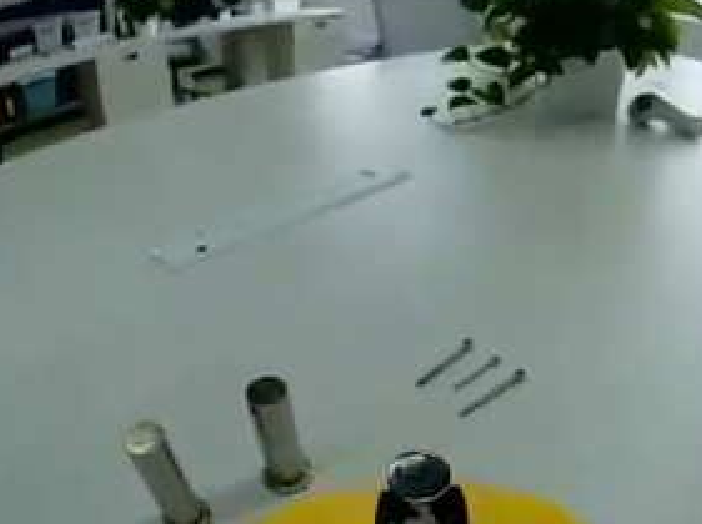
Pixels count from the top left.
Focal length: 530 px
**please estimate depth for point x=243, y=98
Roughly is fine.**
999 mm

**Give the depth of point x=178, y=210 relative to the camera. Roughly is fine.**
557 mm

**Find the difference in distance from the camera, point x=38, y=41 versus point x=588, y=198. Roughly is fine.**
3372 mm

**Which lies at the greater depth: point x=243, y=198 or point x=603, y=420?**
point x=243, y=198

**How far does point x=643, y=515 lie from the point of view of this shot? Roughly is fine.**
214 mm

**Quick check: how far is point x=178, y=210 from point x=603, y=420? Roughly is fine.**
463 mm

